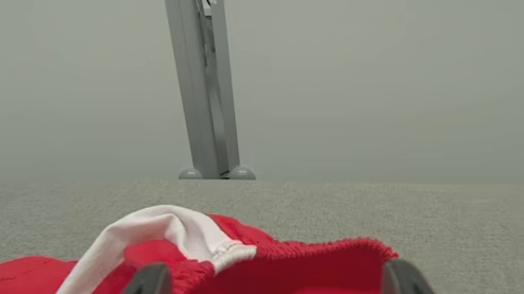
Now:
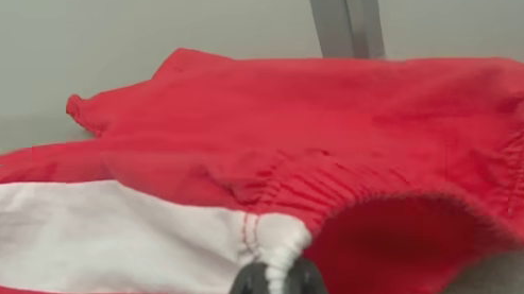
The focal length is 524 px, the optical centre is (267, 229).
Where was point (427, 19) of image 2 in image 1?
[270, 124]
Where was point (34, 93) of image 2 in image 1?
out of view
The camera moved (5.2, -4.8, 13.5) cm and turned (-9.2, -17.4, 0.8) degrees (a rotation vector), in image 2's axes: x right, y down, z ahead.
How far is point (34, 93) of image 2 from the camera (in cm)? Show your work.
Same point in image 1: out of view, so can't triangulate
Depth by eye ~ 84.3 cm
